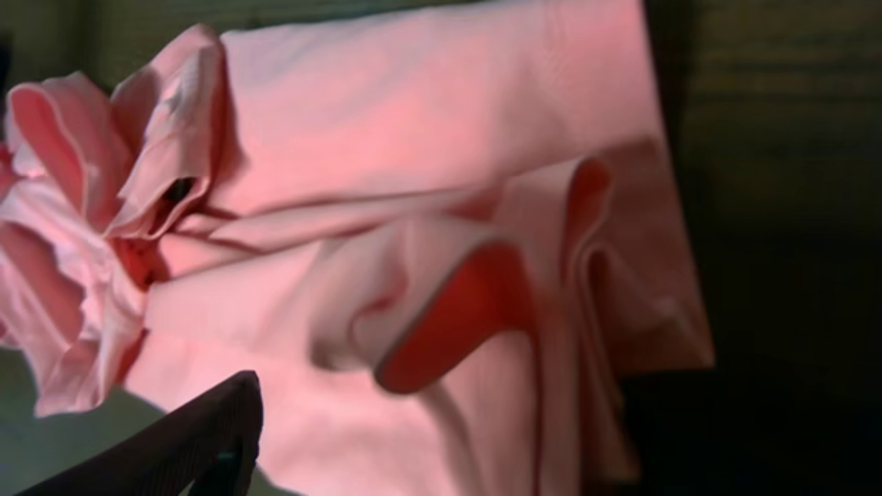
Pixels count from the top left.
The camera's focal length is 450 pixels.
(1) What's the approach-axis offset to the pink garment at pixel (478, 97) from the fingertips in inches? Number only.
Solution: 2.2
(2) Should the hand be moved left or right to match up with the pink garment?
Solution: right
(3) Determine, in the wrist camera frame, whether the TCP must shift up or down to point straight at the pink garment.
Solution: up
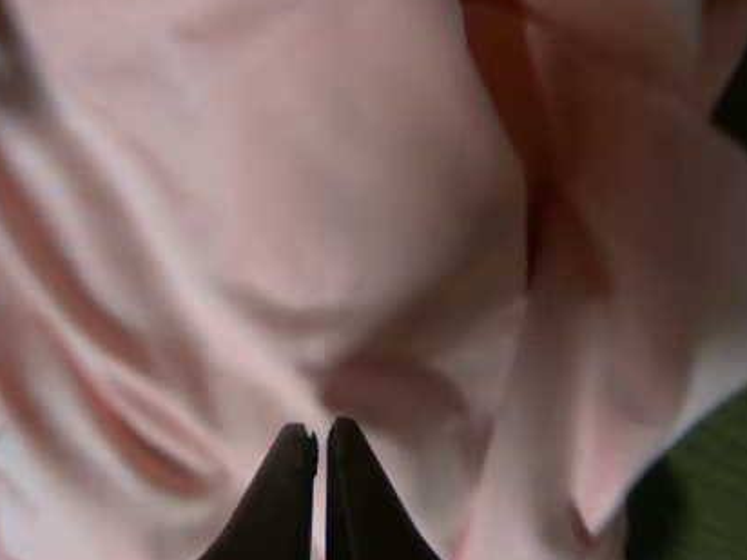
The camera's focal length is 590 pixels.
(4) What's the approach-axis offset to the pink garment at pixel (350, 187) from the fingertips in inches? Number only.
Solution: 1.7
(5) Determine, in the wrist camera frame, whether the TCP must shift up or down to point straight at the pink garment.
Solution: up
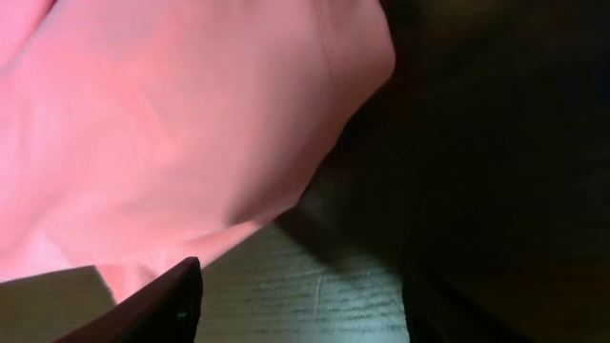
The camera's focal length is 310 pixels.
(6) What's the approach-axis offset to the pink garment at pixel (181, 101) from the fingertips in inches? Number only.
Solution: 2.7
(7) Determine, in the wrist camera frame, whether the TCP must shift up or down to point straight at the pink garment.
Solution: up
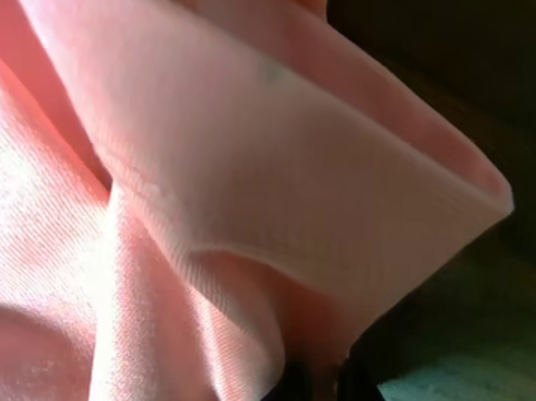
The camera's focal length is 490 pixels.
(8) What's the approach-axis offset to the pink garment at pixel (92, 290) from the fingertips in inches? Number only.
Solution: 0.4
(9) Determine, in the wrist camera frame, whether the TCP must shift up or down to point straight at the pink garment.
Solution: up
